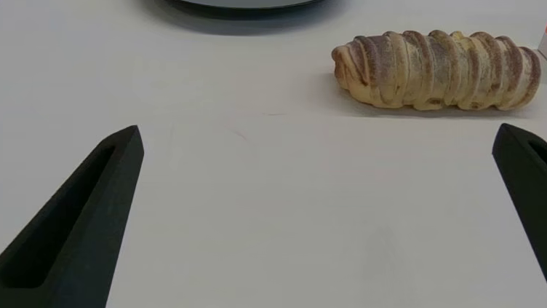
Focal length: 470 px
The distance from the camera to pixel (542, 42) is 41.5cm.
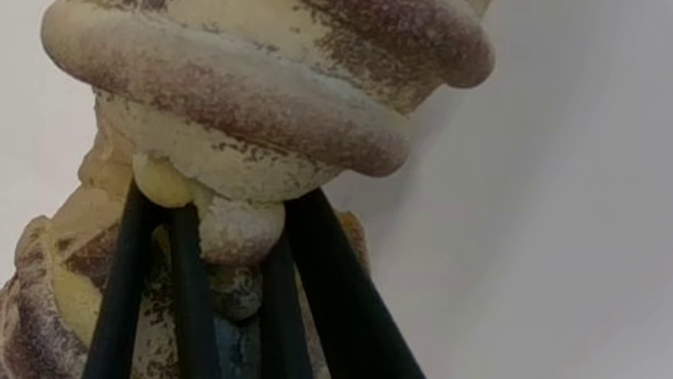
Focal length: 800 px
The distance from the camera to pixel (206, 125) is 9.2cm.
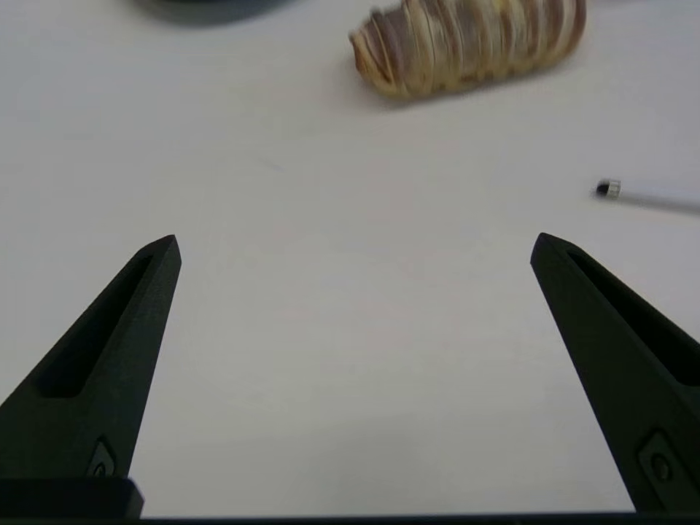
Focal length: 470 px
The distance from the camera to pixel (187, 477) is 25.1cm.
